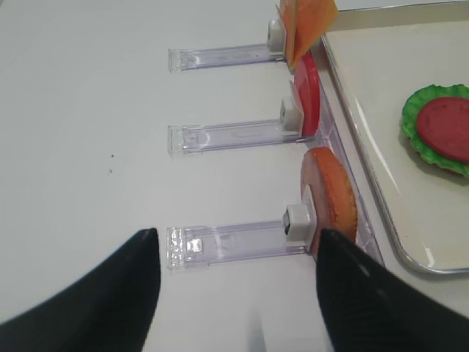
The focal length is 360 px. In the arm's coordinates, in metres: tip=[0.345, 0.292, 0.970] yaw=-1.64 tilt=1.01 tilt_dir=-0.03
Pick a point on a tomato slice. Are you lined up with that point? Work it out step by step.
Tomato slice: at (443, 117)
Going straight down, the gripper lands at: (254, 345)
Offset right in the image: about 0.207 m
Offset up in the image: about 0.206 m
Image right, in the arm's axes = (cos(yaw), sin(yaw)) = (cos(-1.64), sin(-1.64)) = (-0.069, -0.998)
Image up, in the arm's axes = (-sin(yaw), cos(yaw)) = (0.998, -0.069)
Move = offset right * image right + offset up * image up = 0.207 * (-0.069, -0.998) + 0.206 * (0.998, -0.069) = (0.191, -0.221) m
Goal = tip + move = (0.345, 0.292) + (0.191, -0.221) = (0.536, 0.071) m
Distance to move = sqrt(0.191^2 + (-0.221)^2) = 0.292 m
Lined up (within 0.02 m)? 0.292 >= 0.02, so no
